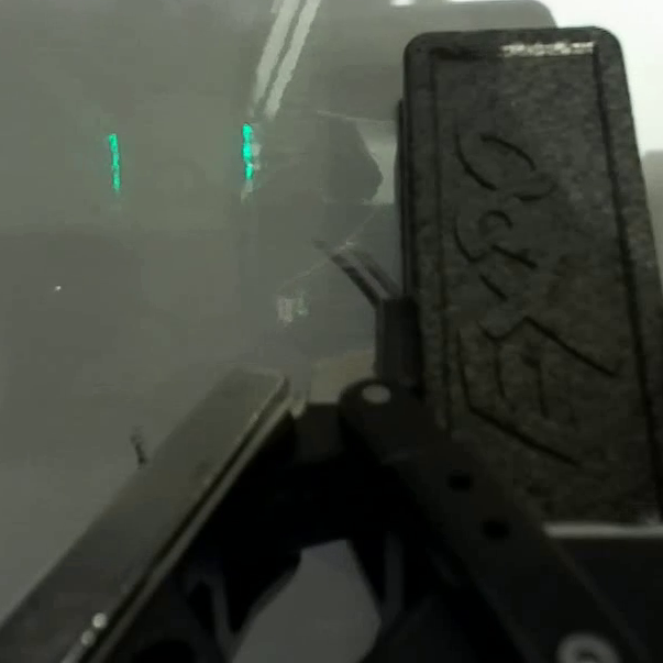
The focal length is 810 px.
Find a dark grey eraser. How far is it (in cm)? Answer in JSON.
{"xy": [526, 224], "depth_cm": 16.8}
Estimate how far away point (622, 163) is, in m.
0.174
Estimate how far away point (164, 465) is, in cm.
10.3
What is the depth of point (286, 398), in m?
0.119
